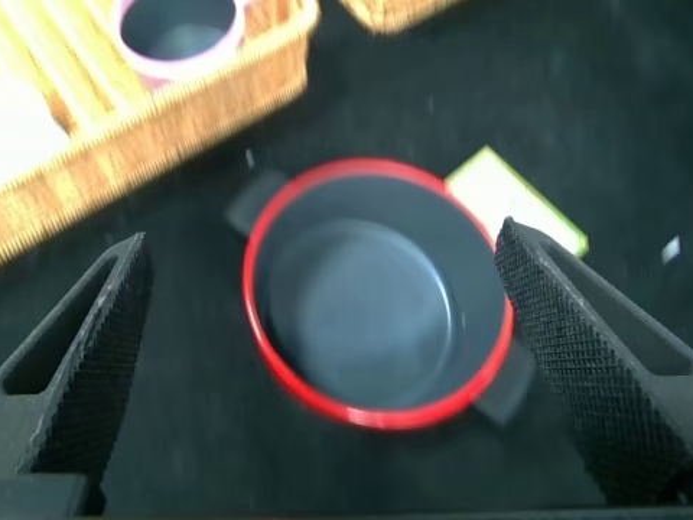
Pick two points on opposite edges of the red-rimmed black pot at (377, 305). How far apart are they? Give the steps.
Real size ~ 15.1 cm
Opposite edges: (348, 161), (405, 428)
Size in pixels = sqrt((405 - 348)**2 + (428 - 161)**2) = 273 px
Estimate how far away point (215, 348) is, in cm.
29.9
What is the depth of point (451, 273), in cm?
30.6
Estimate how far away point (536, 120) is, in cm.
38.1
